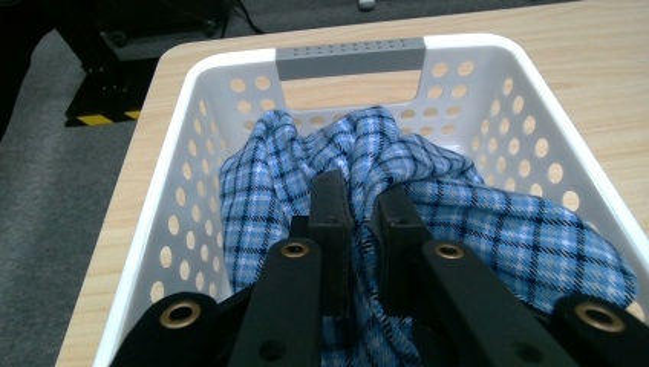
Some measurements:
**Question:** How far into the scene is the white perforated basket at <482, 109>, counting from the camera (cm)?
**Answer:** 19.5 centimetres.

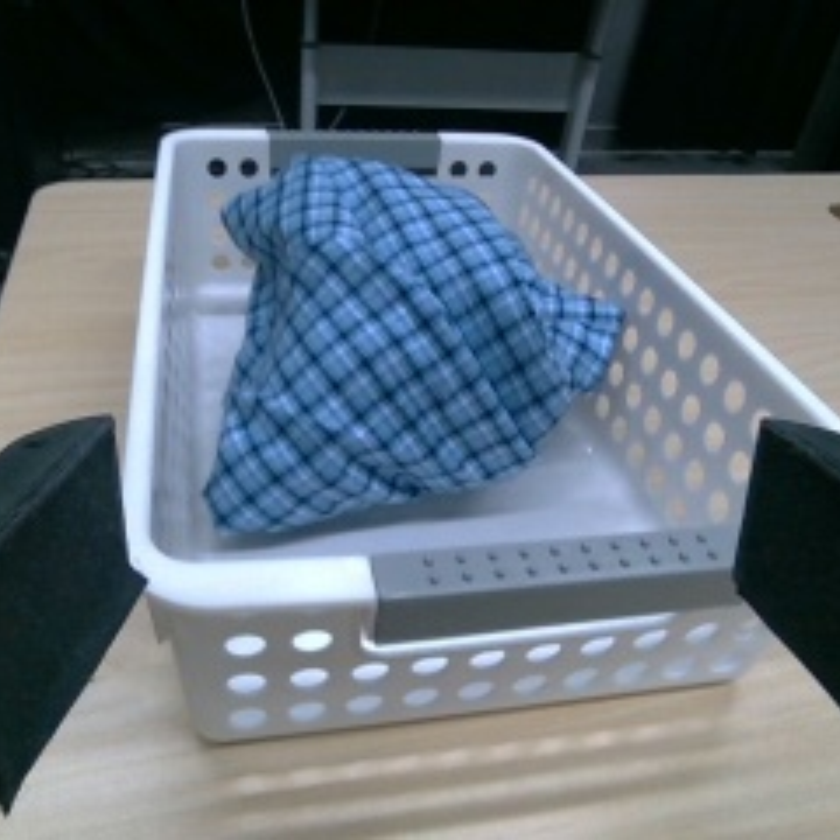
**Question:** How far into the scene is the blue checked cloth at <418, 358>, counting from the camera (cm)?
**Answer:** 21.4 centimetres.

